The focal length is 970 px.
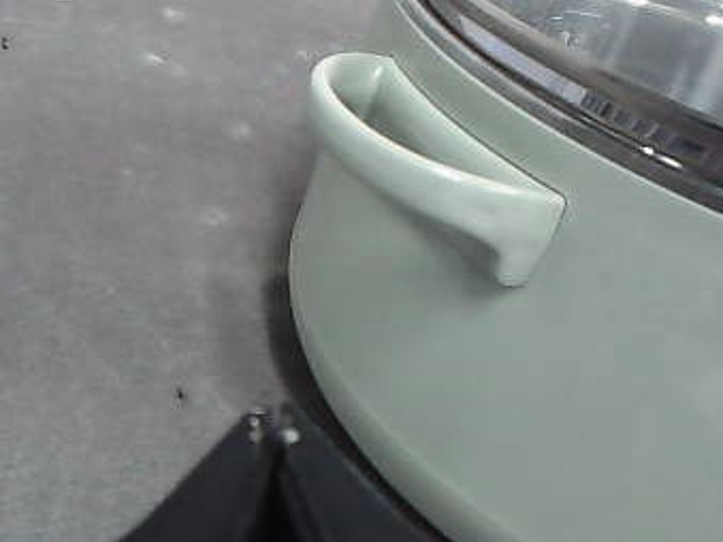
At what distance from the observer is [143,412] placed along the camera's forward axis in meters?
0.298

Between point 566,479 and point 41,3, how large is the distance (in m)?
0.414

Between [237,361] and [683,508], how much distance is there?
15.2cm

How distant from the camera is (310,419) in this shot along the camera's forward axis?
1.040ft

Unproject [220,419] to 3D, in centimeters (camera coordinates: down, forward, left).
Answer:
(4.7, 30.5, 4.5)

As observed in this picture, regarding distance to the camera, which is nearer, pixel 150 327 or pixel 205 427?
pixel 205 427

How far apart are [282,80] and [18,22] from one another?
0.145 m

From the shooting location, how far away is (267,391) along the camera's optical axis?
32.2 cm

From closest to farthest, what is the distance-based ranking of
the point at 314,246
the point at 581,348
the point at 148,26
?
1. the point at 581,348
2. the point at 314,246
3. the point at 148,26

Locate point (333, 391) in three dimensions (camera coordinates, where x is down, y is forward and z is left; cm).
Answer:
(3.7, 30.1, 0.9)

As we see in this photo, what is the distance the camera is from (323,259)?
0.307 metres

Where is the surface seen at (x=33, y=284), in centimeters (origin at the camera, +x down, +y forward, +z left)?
(0.5, 33.1, 11.5)

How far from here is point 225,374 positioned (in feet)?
1.059

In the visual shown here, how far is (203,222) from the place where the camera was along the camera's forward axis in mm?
392

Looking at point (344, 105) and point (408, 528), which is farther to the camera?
point (344, 105)

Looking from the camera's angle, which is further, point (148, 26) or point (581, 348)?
point (148, 26)

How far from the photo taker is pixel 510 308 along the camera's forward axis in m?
0.241

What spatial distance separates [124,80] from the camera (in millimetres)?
477

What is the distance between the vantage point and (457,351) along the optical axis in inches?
10.09

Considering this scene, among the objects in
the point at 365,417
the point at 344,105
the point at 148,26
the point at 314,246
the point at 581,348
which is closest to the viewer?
the point at 581,348

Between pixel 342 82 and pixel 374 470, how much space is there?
0.120 metres
